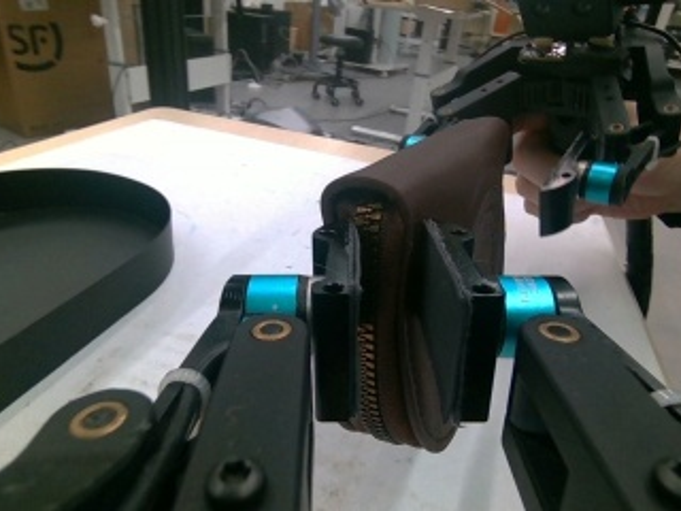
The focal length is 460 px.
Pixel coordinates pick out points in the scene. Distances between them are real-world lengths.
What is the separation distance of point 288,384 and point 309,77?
404.9 centimetres

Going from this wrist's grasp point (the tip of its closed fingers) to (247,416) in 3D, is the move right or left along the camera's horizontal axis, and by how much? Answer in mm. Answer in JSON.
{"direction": "left", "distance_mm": 23}

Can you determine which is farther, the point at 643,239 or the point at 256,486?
the point at 643,239

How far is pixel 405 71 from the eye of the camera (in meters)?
4.660

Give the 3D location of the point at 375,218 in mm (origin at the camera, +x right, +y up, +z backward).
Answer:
(7, 8, -98)

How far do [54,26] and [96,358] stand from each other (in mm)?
2427

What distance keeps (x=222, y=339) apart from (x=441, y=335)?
40mm

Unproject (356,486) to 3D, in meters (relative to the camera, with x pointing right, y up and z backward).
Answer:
(0.006, -0.088, -0.175)

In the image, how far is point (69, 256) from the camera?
0.286m

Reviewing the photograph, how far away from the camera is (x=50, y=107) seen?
2175 millimetres

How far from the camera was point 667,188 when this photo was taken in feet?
0.880

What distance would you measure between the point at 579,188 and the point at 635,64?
8.9 cm

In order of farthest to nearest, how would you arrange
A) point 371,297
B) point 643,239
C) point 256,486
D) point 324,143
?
1. point 324,143
2. point 643,239
3. point 371,297
4. point 256,486

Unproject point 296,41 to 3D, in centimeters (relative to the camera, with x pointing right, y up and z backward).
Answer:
(-39.9, 197.4, -425.7)

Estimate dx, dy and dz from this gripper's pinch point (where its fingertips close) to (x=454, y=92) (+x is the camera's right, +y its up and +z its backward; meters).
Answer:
(0.048, 0.093, -0.128)

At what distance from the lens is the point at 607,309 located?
29.5 cm

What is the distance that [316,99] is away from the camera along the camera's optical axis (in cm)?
330.4

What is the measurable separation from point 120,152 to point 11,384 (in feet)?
1.029

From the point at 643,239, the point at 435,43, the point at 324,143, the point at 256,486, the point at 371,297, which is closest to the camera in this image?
the point at 256,486

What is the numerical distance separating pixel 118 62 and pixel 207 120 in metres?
1.654

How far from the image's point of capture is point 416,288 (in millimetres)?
100

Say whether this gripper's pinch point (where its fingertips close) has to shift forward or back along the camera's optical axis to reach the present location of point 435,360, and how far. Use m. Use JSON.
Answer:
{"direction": "back", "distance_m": 0.024}

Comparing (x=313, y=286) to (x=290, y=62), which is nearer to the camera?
(x=313, y=286)

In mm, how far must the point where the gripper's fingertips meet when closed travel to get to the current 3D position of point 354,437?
107

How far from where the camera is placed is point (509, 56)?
0.771ft

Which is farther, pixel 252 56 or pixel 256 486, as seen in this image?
pixel 252 56

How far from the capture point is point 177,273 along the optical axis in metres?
0.284
